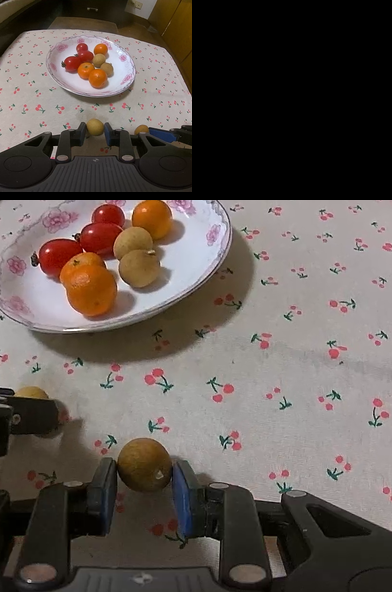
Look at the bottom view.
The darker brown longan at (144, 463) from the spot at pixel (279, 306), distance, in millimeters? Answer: 147
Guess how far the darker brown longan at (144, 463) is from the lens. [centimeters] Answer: 14.0
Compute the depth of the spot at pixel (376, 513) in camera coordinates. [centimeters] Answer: 16.0
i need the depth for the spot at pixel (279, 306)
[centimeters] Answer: 23.0
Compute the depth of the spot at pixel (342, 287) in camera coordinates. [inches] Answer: 9.2
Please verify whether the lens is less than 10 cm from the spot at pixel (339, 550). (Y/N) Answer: Y.
